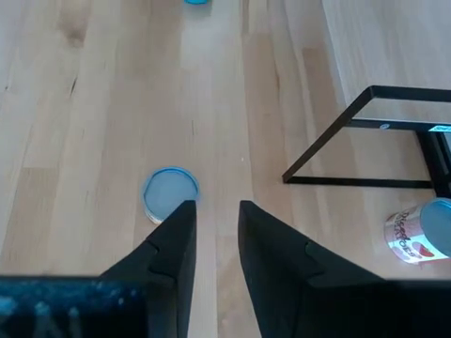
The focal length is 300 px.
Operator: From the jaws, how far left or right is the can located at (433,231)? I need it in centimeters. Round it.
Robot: right by 25 cm
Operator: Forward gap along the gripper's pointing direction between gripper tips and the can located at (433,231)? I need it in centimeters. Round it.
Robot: 17 cm
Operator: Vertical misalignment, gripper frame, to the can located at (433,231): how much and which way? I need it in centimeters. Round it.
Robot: down by 12 cm
